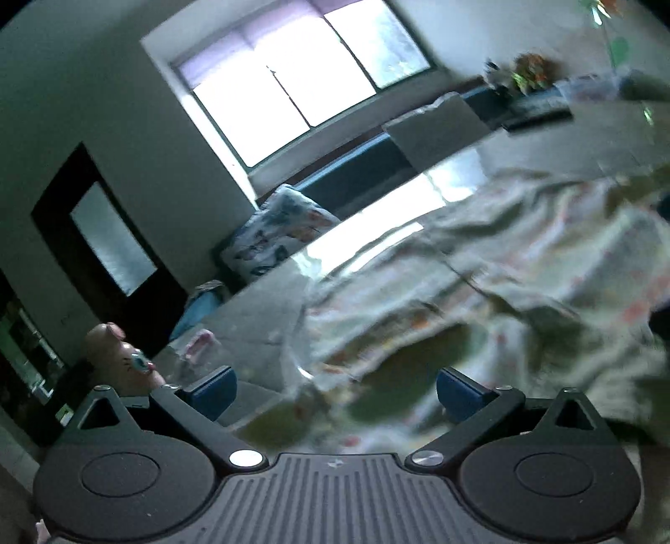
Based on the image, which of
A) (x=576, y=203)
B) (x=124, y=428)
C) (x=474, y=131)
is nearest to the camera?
(x=124, y=428)

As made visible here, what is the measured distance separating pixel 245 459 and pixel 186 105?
7.949 feet

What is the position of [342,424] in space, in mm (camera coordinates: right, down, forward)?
(3, 78, 173)

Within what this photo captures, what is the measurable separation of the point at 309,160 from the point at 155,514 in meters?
2.679

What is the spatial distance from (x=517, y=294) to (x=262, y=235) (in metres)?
1.643

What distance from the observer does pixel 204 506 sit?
4.2 centimetres

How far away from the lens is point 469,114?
161.0 cm

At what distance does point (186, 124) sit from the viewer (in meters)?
1.685

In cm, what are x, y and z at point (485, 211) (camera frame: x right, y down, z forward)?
(16.0, -8.8, 30.3)

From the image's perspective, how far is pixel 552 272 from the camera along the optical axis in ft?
0.575

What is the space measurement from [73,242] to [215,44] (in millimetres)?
2204

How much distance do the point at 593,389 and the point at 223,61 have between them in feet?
10.375

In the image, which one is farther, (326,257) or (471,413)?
(326,257)

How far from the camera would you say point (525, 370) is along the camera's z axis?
0.124 m

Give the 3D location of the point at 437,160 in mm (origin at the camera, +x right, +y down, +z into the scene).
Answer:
(604, -805, 1701)

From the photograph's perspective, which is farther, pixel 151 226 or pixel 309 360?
pixel 151 226

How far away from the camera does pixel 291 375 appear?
0.273m

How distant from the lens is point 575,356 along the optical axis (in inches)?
4.56

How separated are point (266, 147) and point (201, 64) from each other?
3.613 ft

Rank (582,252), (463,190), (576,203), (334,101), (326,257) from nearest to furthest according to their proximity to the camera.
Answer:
(582,252) → (576,203) → (463,190) → (326,257) → (334,101)

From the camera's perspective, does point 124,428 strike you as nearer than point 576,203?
Yes

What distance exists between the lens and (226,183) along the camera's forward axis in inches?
74.46

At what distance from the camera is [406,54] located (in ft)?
7.488
